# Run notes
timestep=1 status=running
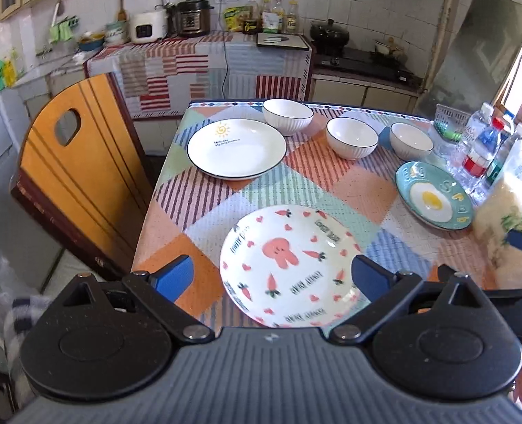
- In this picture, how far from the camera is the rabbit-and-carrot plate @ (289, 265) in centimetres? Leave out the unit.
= 36.3
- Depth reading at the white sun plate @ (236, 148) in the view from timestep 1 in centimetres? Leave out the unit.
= 53.5
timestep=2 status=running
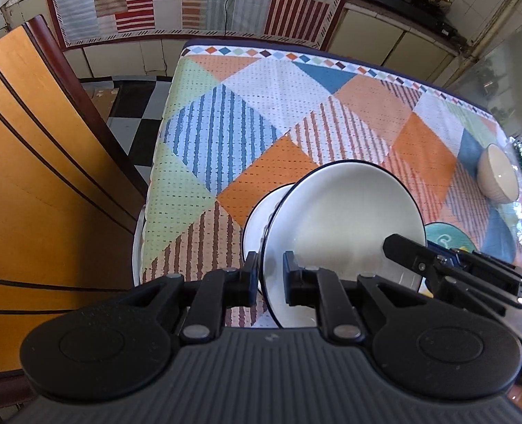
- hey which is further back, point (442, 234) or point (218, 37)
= point (218, 37)
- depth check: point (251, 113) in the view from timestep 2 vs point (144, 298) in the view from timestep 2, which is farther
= point (251, 113) in the view from timestep 2
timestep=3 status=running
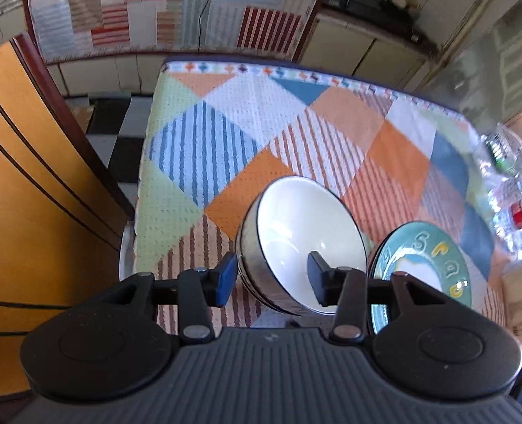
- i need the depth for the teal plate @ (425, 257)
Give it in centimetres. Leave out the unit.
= 30.5
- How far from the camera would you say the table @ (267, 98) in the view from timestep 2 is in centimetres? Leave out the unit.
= 33.4
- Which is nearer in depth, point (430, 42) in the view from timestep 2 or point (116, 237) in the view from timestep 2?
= point (116, 237) in the view from timestep 2
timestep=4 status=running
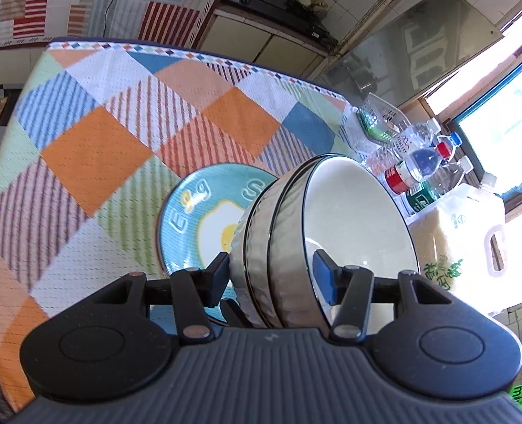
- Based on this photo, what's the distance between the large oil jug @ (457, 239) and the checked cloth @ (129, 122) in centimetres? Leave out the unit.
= 55.4
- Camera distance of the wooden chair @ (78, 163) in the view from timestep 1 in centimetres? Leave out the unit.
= 39.3
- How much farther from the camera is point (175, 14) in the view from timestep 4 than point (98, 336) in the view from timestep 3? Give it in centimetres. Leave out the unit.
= 80.4
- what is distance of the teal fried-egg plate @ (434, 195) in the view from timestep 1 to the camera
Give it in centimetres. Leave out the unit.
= 46.6
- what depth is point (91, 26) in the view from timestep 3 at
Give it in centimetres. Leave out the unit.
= 71.8
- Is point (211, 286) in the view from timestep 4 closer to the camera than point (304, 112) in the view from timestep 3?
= yes
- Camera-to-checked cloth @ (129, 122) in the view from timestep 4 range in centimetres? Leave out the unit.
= 32.4
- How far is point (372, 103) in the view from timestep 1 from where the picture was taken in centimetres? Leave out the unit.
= 138.7
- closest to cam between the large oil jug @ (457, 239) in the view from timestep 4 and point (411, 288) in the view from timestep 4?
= point (411, 288) in the view from timestep 4
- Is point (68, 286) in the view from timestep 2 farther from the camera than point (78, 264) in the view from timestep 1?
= no
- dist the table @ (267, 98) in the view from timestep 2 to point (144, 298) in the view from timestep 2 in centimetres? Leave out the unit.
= 31.9
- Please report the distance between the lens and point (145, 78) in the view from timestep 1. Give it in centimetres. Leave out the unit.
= 122.6
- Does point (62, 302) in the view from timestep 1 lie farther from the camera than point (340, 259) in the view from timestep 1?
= no
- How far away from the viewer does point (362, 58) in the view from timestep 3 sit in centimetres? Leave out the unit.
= 109.5
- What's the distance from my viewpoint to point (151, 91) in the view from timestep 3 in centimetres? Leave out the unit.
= 118.7
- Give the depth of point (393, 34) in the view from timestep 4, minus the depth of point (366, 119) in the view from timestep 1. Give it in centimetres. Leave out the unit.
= 14.6
